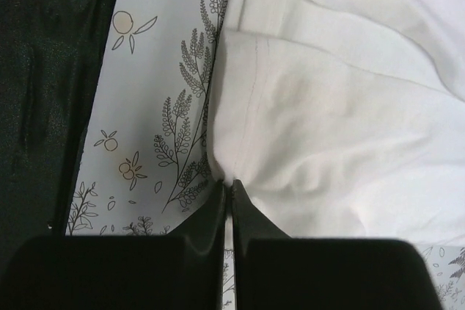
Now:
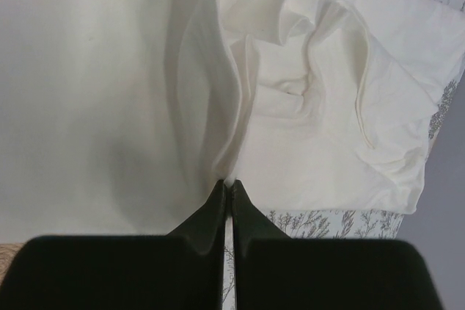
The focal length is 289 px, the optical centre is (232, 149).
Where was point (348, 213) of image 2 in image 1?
out of view
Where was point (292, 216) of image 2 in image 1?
out of view
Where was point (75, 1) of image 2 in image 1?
out of view
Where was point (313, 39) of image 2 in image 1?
out of view
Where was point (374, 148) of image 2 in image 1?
out of view
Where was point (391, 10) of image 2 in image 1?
out of view
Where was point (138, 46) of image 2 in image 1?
out of view
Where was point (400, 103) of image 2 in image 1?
out of view
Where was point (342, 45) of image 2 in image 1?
out of view
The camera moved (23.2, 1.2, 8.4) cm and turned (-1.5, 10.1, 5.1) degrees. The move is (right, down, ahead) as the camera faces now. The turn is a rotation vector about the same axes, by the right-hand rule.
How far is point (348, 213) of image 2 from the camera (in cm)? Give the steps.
Match in image 1: out of view, so can't triangulate
Depth by eye ≈ 34.2 cm
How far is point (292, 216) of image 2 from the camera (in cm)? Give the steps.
Match in image 1: out of view, so can't triangulate
Depth by eye ≈ 29.1 cm
